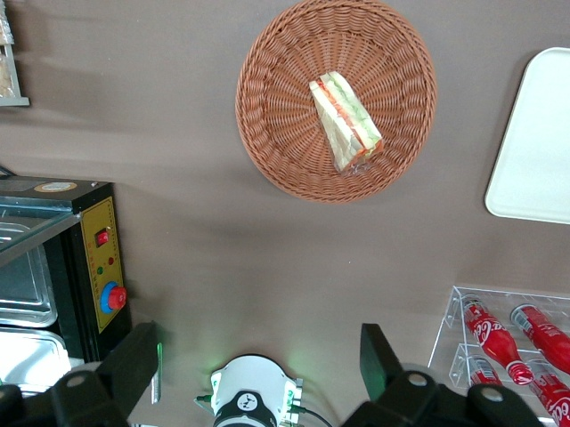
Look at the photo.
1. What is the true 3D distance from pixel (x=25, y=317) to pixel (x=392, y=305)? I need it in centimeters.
66.8 centimeters
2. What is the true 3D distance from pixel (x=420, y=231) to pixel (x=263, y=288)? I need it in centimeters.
31.7 centimeters
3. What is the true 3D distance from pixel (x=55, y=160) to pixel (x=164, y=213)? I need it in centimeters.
21.1 centimeters
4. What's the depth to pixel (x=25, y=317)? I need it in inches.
23.5 inches
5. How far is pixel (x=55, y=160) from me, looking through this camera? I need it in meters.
0.614 meters
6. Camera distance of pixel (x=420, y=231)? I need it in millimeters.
625 millimeters
